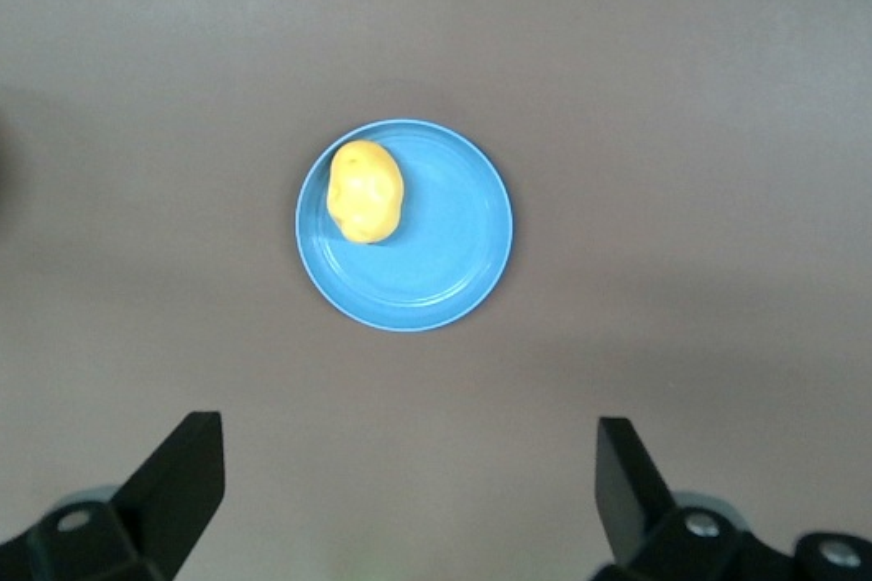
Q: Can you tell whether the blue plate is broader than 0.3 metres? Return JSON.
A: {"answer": false}
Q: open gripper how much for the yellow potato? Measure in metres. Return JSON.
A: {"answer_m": 0.065}
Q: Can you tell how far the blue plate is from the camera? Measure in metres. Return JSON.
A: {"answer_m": 0.613}
